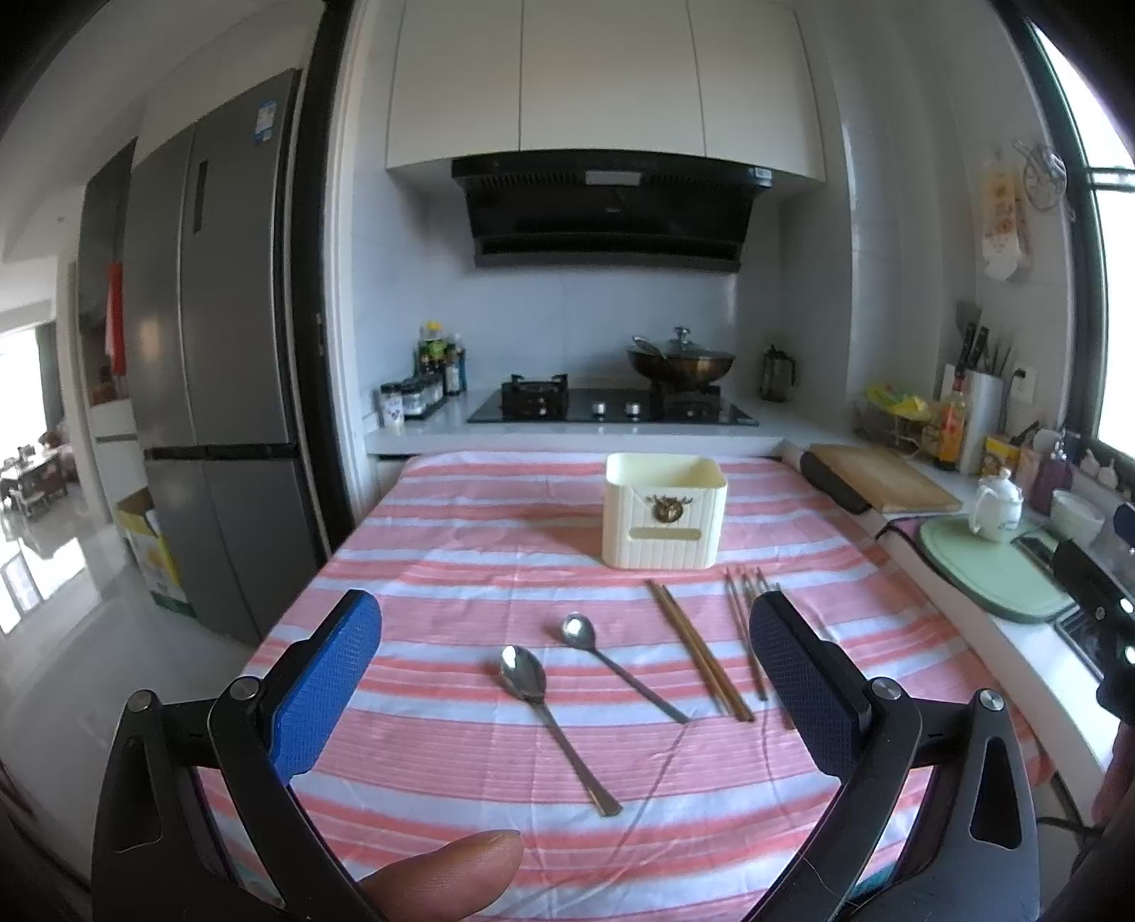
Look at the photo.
The cream utensil holder at pixel (664,503) less wide than 74 millimeters? Answer yes or no.
Answer:
No
For the pink-and-white striped cloth and the steel spoon at pixel (522,670), which is farther from the camera? Answer in a sentence.
Answer:
Comparing how far the pink-and-white striped cloth and the steel spoon at pixel (522,670) are from the camera, the farther is the pink-and-white striped cloth.
I want to know how far the cream utensil holder at pixel (664,503) is from the camera. In millimeters, please. Answer in a sentence.
Answer:
Looking through the camera, the cream utensil holder at pixel (664,503) is about 543 millimeters away.
what is distance between the pink-and-white striped cloth at pixel (474,558) and the cream utensil holder at pixel (664,503)
In millimeters, please. Answer in a sentence.
Answer:
Between the pink-and-white striped cloth at pixel (474,558) and the cream utensil holder at pixel (664,503), the distance is 276 millimeters.
